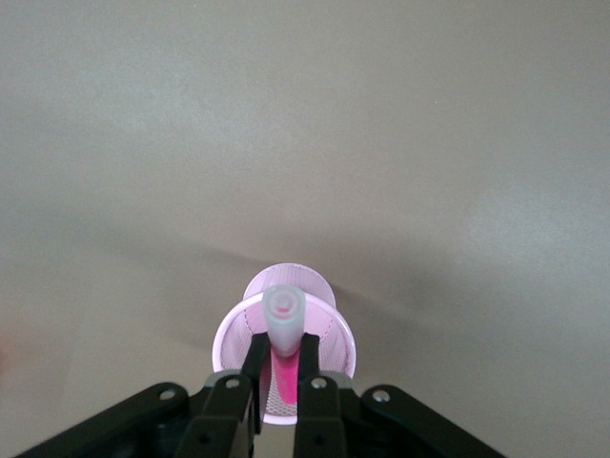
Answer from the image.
I want to know how far the spot at pixel x=391, y=414 is from the camera. I need it in millimeters. -> 102 mm
Camera-to-spot at pixel x=21, y=182 range? I need it in millimeters. -> 309 mm
Camera distance of the spot at pixel x=111, y=346? I need it in millimeters. -> 328 mm
If I drew a straight line from the spot at pixel x=497, y=286 to the spot at pixel x=293, y=215, how long would it be? I need it in millimeters. -> 192 mm
What's the as-the-crow-flies distance from the spot at pixel x=111, y=346 to the spot at pixel x=414, y=171? I need it in millimeters. -> 308 mm
i need the depth for the spot at pixel x=497, y=286
I need it in millimeters. -> 328 mm
